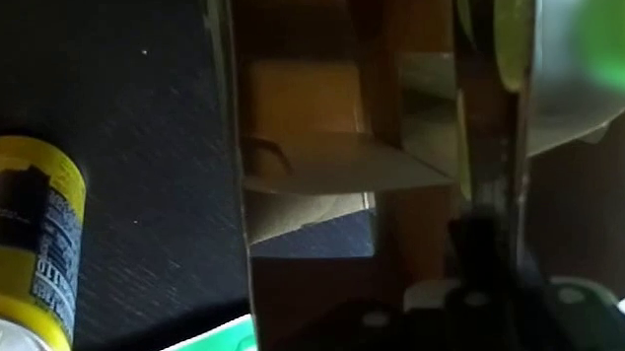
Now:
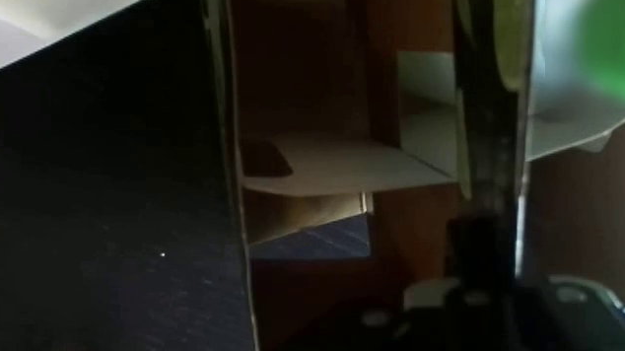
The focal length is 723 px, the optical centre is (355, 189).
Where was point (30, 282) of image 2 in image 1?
[21, 30]
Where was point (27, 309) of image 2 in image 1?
[11, 52]
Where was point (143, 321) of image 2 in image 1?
[107, 103]
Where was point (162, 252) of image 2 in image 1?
[144, 50]
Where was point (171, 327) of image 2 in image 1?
[129, 118]
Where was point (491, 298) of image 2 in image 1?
on the gripper
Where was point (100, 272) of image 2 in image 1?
[85, 46]
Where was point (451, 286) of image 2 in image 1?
on the gripper
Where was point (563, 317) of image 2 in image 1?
on the gripper
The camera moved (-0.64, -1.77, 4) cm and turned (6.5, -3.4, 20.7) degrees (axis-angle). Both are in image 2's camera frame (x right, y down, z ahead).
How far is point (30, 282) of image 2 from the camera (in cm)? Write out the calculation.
Match in image 1: (21, 30)
Lens distortion: small
With the camera's turn undone = (21, 30) rotated by (-6.5, 3.4, -20.7) degrees = (55, 231)
Disparity in y = 231 - 282 = -51 px
Pixels from centre = 231 - 189 = 42 px
Depth = (focal length · move down - pixels from centre · move ahead) / disparity = (723 · (-1.77) - 42 · 4) / (-51) = (-1279.71 - 168) / (-51) = -1447.71 / (-51) = 28.4 cm
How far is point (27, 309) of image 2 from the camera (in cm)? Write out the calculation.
Match in image 1: (11, 52)
Lens distortion: small
With the camera's turn undone = (11, 52) rotated by (-6.5, 3.4, -20.7) degrees = (52, 254)
Disparity in y = 254 - 309 = -55 px
Pixels from centre = 254 - 189 = 65 px
Depth = (focal length · move down - pixels from centre · move ahead) / disparity = (723 · (-1.77) - 65 · 4) / (-55) = (-1279.71 - 260) / (-55) = -1539.71 / (-55) = 28.0 cm
